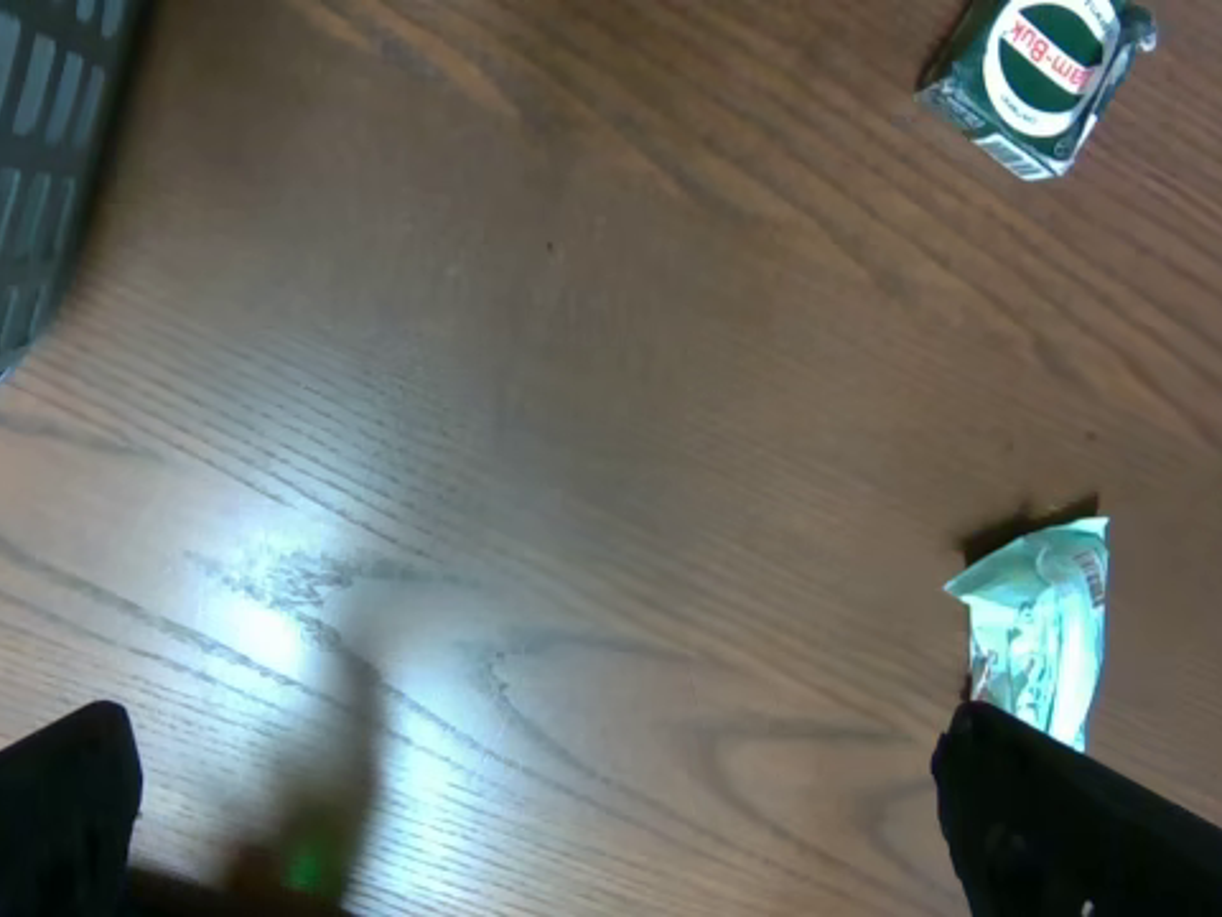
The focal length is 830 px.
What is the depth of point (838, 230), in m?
0.342
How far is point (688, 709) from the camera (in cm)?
38.8
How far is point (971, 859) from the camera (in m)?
0.087
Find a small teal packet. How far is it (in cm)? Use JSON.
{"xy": [1029, 589], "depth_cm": 38.3}
